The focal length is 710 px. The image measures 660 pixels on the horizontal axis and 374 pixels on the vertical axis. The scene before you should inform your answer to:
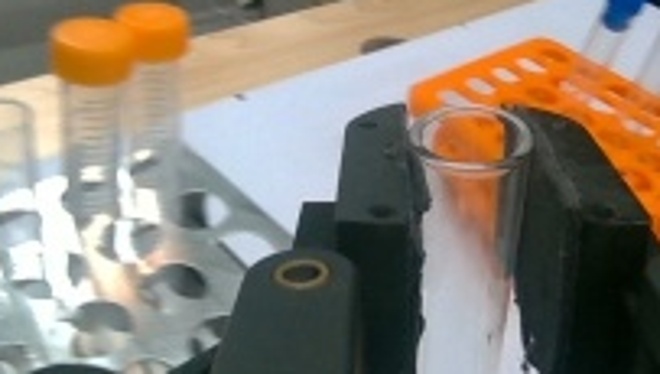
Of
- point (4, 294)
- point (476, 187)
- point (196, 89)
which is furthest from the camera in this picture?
point (196, 89)

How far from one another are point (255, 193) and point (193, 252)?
139 mm

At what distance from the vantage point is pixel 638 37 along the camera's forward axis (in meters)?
0.543

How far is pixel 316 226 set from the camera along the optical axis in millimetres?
91

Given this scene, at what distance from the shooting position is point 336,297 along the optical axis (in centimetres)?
7.1

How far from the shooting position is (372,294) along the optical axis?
0.084 metres

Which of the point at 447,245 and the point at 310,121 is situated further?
the point at 310,121

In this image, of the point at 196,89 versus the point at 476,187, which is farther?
the point at 196,89

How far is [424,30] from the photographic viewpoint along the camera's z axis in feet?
1.808

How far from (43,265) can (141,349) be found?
41mm

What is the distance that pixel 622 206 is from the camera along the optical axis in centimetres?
8.0

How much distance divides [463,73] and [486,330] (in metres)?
0.286

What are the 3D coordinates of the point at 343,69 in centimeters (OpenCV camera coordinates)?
(0.9, -7.5, 45.0)

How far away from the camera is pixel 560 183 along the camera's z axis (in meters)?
0.085

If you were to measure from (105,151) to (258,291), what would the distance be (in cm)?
14.8

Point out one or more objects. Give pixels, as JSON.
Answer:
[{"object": "clear tube", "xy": [456, 304]}]

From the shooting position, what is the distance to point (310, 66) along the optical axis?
49.0 cm

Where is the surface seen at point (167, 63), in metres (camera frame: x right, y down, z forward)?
(-0.046, -0.036, 0.206)
